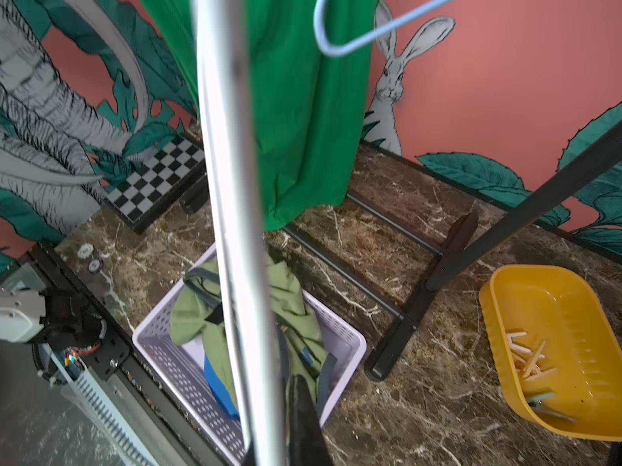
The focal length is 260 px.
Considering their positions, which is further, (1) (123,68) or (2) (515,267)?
(1) (123,68)

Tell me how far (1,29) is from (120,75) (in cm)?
20.9

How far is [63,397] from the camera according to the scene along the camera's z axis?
454 mm

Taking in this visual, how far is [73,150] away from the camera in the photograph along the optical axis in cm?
58.7

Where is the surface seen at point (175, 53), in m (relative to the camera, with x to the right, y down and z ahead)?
(-0.143, -0.174, 0.263)

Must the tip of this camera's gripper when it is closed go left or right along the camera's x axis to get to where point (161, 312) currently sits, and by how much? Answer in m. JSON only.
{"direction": "left", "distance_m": 0.276}

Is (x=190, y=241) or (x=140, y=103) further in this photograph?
(x=140, y=103)

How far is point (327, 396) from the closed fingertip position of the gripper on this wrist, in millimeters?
355

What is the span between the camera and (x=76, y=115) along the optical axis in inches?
22.09

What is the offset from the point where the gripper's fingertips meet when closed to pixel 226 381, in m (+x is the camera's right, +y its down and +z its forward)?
(-0.124, 0.163, 0.295)

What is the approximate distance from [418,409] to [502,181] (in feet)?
1.665

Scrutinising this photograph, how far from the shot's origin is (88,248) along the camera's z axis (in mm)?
600

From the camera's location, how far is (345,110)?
1.556ft

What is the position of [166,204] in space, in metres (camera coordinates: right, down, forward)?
(-0.378, -0.068, 0.647)

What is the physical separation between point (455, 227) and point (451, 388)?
0.987 feet

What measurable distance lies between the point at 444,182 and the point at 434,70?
0.239 metres

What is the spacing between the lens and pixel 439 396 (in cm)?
47.7

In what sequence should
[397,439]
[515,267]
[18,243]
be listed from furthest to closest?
1. [18,243]
2. [515,267]
3. [397,439]

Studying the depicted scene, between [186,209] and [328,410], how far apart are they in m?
0.518

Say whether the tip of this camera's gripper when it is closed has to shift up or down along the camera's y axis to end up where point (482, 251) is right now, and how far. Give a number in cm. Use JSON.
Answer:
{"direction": "up", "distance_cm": 2.9}

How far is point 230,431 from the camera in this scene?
418mm

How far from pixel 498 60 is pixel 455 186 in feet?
0.820

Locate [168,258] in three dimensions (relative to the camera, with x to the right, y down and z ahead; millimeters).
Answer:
(-343, 58, 590)

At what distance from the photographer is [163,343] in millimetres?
497

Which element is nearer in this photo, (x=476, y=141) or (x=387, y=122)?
(x=476, y=141)

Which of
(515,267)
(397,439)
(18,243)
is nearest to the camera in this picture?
(397,439)

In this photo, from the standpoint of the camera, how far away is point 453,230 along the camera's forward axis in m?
0.602
